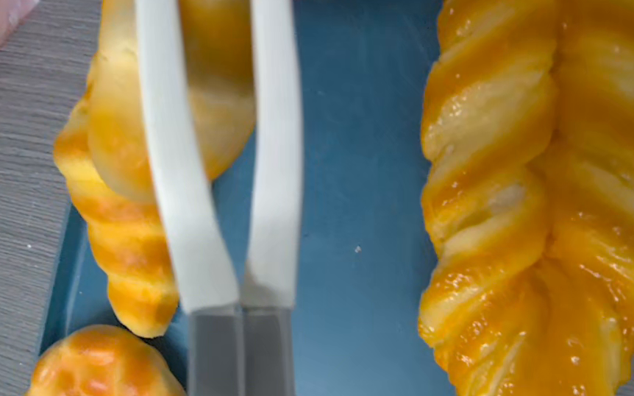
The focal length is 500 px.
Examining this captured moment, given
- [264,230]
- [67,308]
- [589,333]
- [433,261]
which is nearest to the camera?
[264,230]

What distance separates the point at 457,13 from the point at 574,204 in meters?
0.083

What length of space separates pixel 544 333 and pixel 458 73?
0.327 ft

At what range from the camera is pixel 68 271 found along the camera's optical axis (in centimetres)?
26.4

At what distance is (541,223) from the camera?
0.203 m

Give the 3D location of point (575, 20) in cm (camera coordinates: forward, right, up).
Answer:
(20.7, 9.5, 6.1)

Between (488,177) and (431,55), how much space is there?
0.216 feet

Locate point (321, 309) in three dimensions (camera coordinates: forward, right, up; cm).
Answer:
(24.5, 0.0, -5.3)

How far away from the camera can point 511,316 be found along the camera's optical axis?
0.201 metres

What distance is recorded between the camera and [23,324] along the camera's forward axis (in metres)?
0.275

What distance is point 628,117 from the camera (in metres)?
0.200

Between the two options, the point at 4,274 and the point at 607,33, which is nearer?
the point at 607,33

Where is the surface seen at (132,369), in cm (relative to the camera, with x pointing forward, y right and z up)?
(23.4, -9.4, -8.2)

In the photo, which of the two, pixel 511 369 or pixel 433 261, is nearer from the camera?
pixel 511 369

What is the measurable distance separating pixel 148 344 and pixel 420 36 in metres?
0.201

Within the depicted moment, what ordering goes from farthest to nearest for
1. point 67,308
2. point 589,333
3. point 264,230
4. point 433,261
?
1. point 67,308
2. point 433,261
3. point 589,333
4. point 264,230

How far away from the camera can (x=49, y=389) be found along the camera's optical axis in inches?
9.46

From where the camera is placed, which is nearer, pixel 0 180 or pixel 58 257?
pixel 58 257

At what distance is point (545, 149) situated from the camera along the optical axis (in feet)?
0.694

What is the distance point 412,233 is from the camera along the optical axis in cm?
24.0

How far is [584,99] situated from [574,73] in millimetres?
10

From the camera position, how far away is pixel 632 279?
0.196 metres

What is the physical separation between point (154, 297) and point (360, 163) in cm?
11.9
